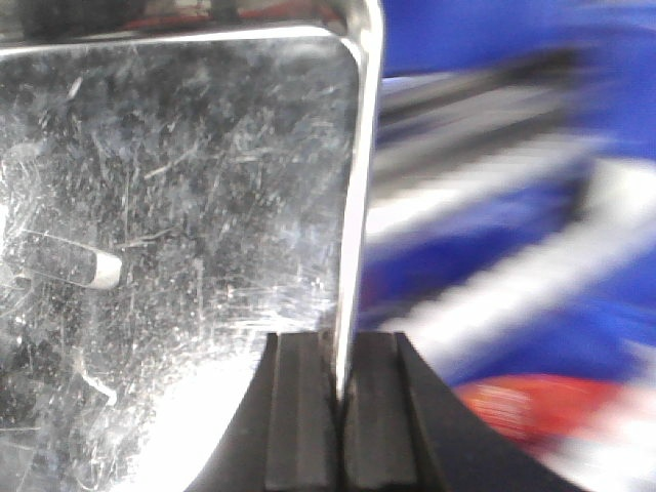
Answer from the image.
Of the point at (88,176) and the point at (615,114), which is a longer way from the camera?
point at (615,114)
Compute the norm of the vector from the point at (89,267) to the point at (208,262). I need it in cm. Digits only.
4.8
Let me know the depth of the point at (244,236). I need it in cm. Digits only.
16.7
